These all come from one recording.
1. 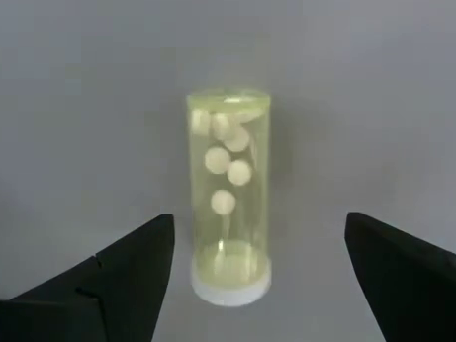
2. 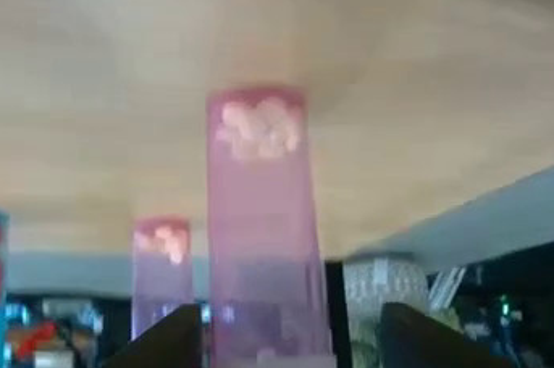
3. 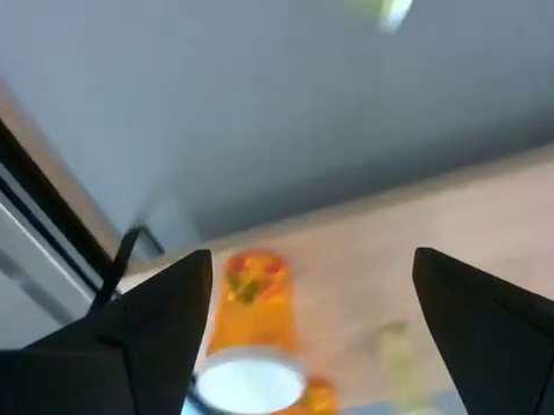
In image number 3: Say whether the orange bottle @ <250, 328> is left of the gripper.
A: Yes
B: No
A
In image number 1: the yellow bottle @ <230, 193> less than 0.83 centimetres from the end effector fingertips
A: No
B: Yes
A
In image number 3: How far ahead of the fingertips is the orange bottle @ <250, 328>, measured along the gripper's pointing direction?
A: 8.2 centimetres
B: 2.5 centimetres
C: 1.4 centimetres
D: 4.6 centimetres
D
